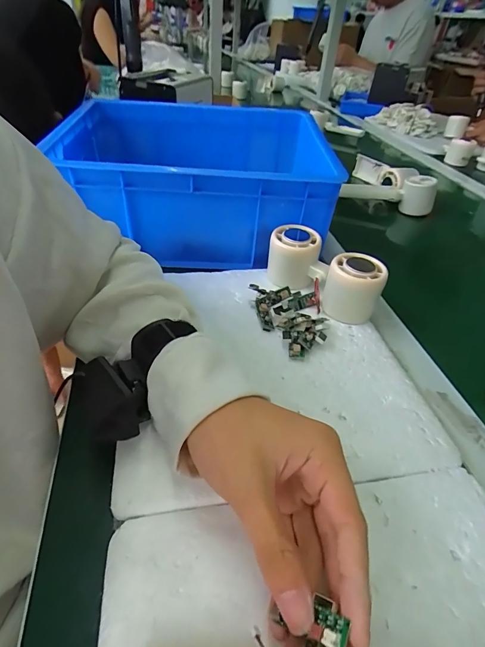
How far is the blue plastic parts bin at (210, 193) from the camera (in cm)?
50.4
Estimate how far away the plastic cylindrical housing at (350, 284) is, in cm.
37.5
